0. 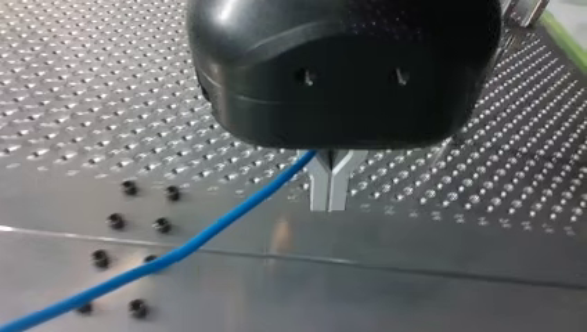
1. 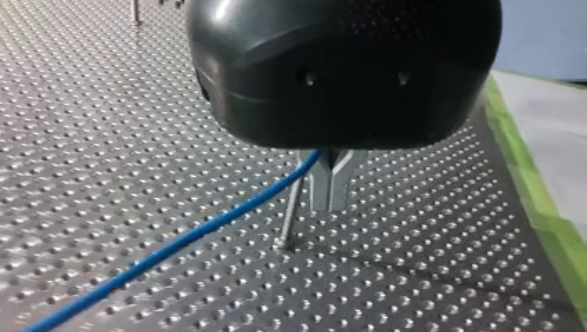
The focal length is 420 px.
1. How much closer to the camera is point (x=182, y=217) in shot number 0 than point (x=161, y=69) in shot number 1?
26.6 cm
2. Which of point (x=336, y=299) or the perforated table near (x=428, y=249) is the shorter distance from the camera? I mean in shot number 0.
point (x=336, y=299)
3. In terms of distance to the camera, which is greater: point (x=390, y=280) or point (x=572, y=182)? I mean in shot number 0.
point (x=572, y=182)
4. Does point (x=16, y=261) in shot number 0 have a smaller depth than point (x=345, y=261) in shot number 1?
yes
